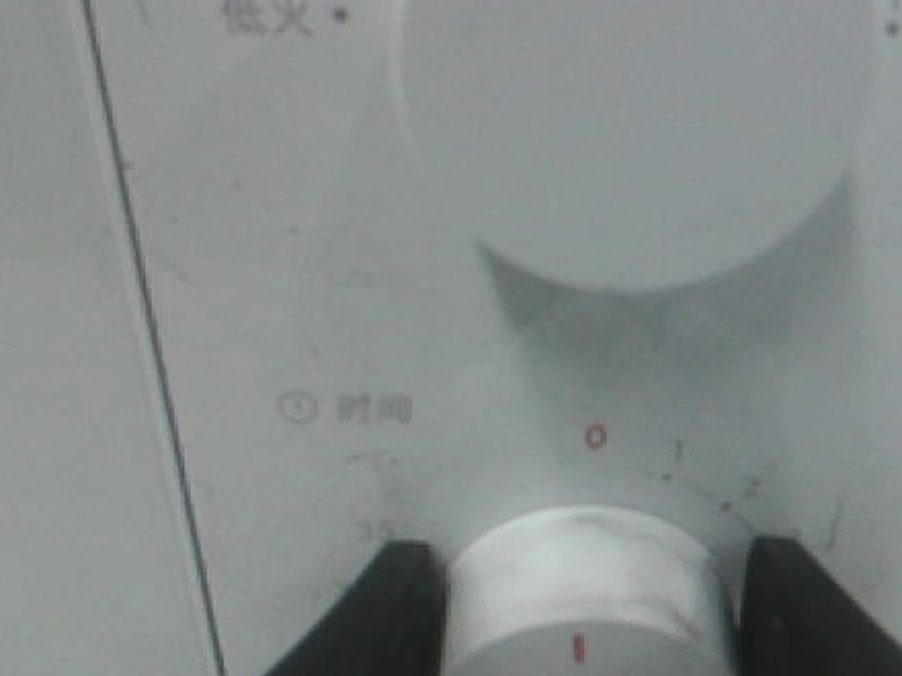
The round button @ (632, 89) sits 6.7 centimeters from the gripper's fingertips.
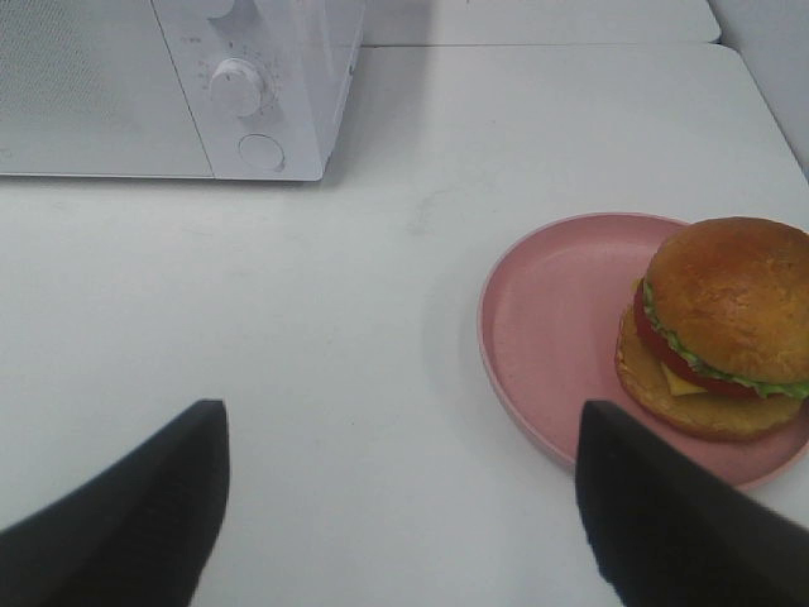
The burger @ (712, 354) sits 25.1 centimeters from the gripper's fingertips.
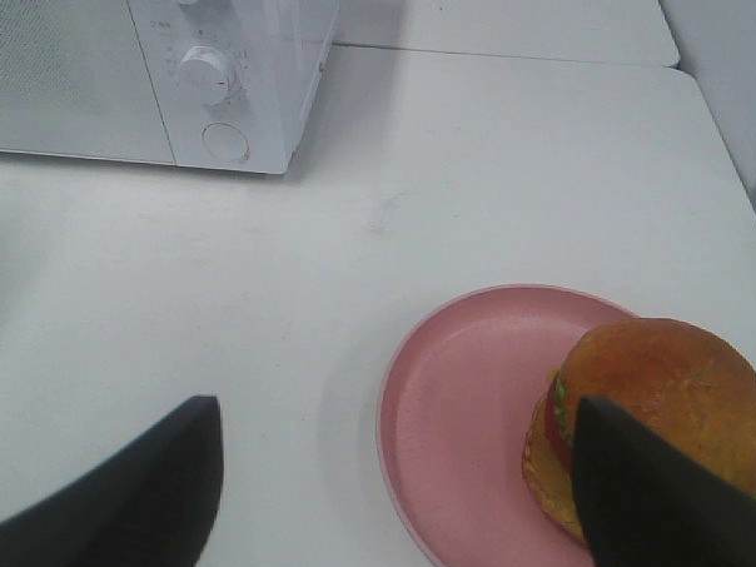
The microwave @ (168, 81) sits 42.0 centimeters from the gripper's fingertips.
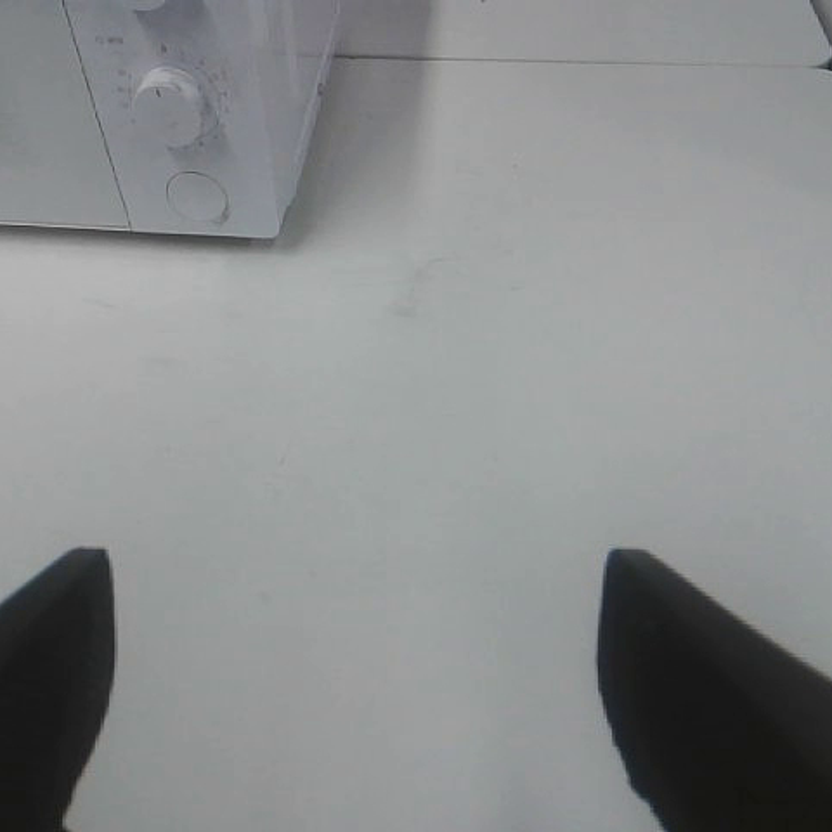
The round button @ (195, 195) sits 42.3 centimeters from the gripper's fingertips.
